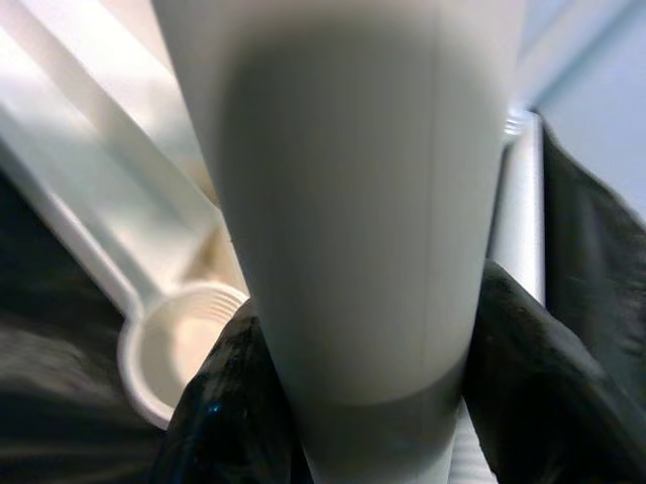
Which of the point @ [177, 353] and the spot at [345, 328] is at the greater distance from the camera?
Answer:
The point @ [177, 353]
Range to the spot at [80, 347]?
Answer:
7.7 inches
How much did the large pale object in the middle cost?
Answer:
Can't tell from the photo.
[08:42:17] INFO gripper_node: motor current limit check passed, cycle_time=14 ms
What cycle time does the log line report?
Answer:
The log line reports a cycle time of 14 ms.
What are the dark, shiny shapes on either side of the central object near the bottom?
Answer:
Most likely the gripper's fingers.
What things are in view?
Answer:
A tapered white object, dark gripper fingers, a white round-mouthed part, white bars and black sheeting.
